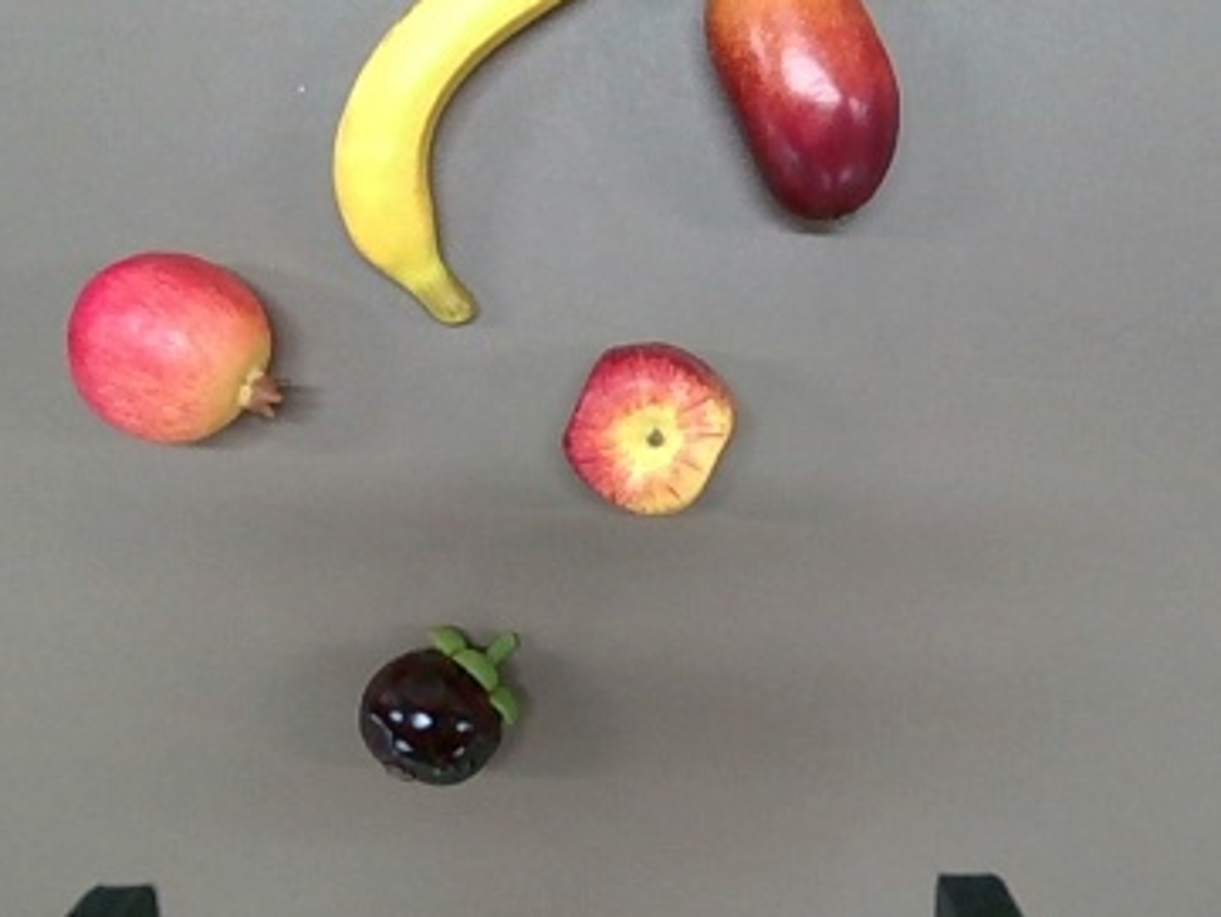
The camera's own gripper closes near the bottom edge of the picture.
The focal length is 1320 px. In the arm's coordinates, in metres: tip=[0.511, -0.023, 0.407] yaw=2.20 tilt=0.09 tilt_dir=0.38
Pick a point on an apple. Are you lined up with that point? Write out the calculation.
Apple: at (651, 428)
Going straight down, the gripper lands at: (634, 412)
Error right in the image ~ 0.005 m
Error up in the image ~ -0.006 m
Image right, in the arm's axes = (cos(yaw), sin(yaw)) = (cos(2.20), sin(2.20)) = (-0.589, 0.808)
Image up, in the arm's axes = (-sin(yaw), cos(yaw)) = (-0.808, -0.589)
Move = error right * image right + error up * image up = 0.005 * (-0.589, 0.808) + (-0.006) * (-0.808, -0.589) = (0.002, 0.008) m
Goal = tip + move = (0.511, -0.023) + (0.002, 0.008) = (0.513, -0.015) m
Distance to move = sqrt(0.002**2 + 0.008**2) = 0.008 m
Lined up (within 0.02 m)? 0.008 < 0.02, so yes
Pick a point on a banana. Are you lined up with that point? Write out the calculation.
Banana: at (454, 79)
Going straight down, the gripper lands at: (634, 412)
Error right in the image ~ -0.071 m
Error up in the image ~ 0.131 m
Image right, in the arm's axes = (cos(yaw), sin(yaw)) = (cos(2.20), sin(2.20)) = (-0.589, 0.808)
Image up, in the arm's axes = (-sin(yaw), cos(yaw)) = (-0.808, -0.589)
Move = error right * image right + error up * image up = -0.071 * (-0.589, 0.808) + 0.131 * (-0.808, -0.589) = (-0.064, -0.135) m
Goal = tip + move = (0.511, -0.023) + (-0.064, -0.135) = (0.447, -0.158) m
Distance to move = sqrt((-0.064)**2 + (-0.135)**2) = 0.149 m
Lined up (within 0.02 m)? 0.149 >= 0.02, so no
